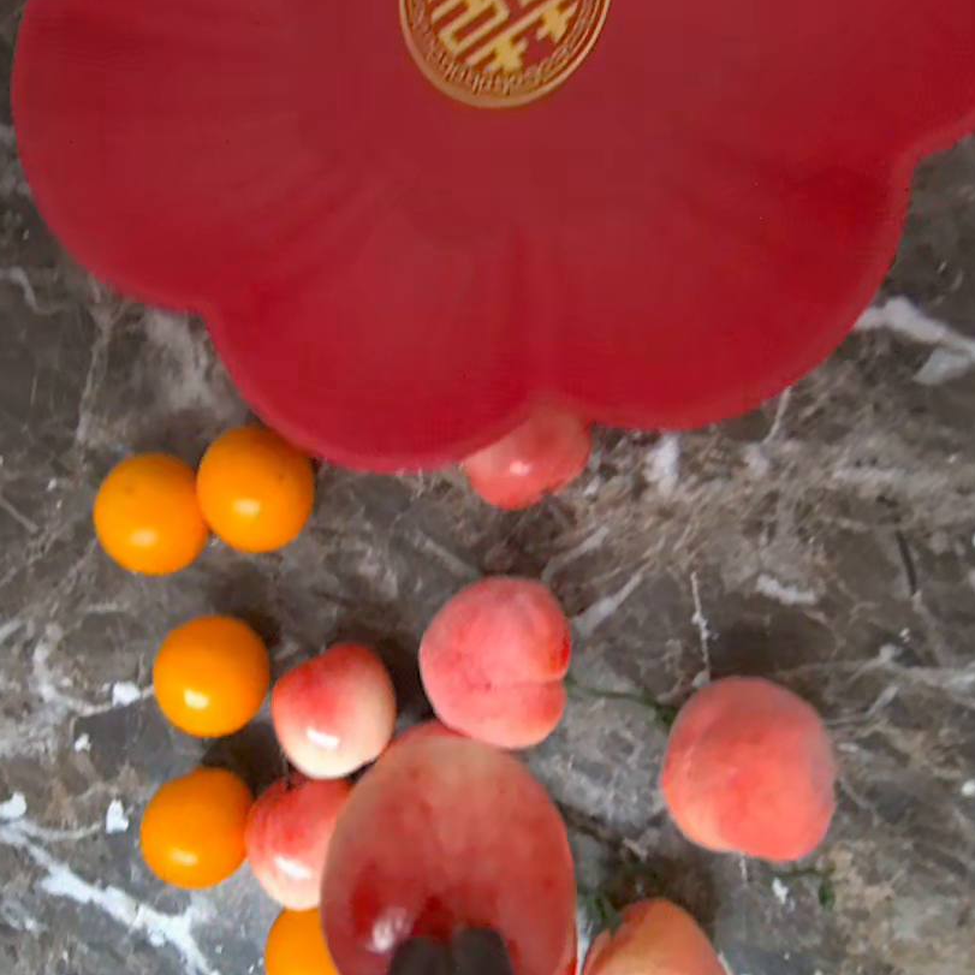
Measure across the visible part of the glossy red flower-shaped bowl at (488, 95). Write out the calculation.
Actual size ~ 21.6 cm
Opposite edges: (19, 136), (962, 136)
Apparent size = 962 - 19 = 943 px
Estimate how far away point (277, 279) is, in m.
0.210
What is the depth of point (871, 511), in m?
0.220
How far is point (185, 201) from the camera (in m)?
0.214
